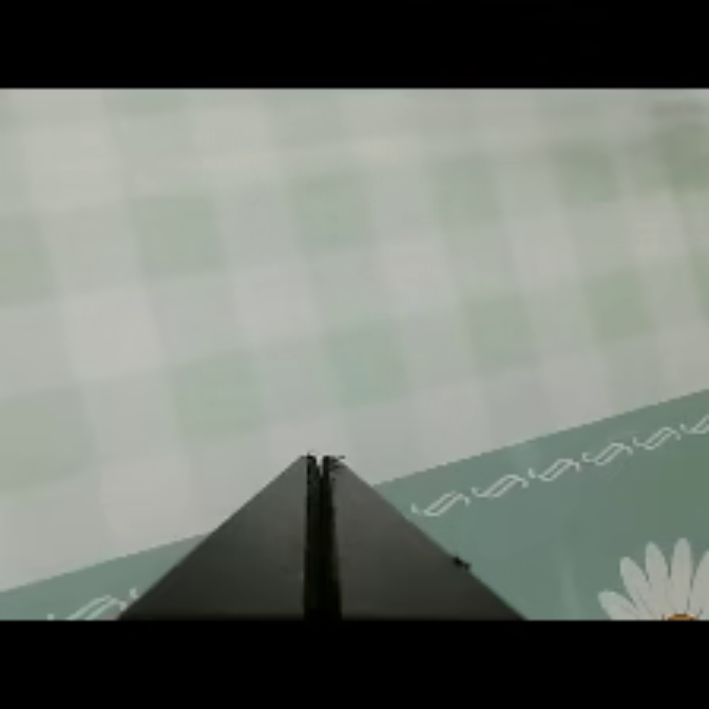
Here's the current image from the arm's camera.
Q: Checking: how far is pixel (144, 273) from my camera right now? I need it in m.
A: Roughly 0.349 metres.
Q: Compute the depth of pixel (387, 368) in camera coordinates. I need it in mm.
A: Roughly 382 millimetres.
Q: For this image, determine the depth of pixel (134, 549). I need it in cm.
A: Roughly 33.6 centimetres.
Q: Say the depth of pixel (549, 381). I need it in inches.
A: Roughly 16.2 inches.
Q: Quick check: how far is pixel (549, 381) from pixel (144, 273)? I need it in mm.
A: Roughly 219 millimetres.
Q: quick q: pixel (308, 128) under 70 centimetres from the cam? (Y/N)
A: Y.
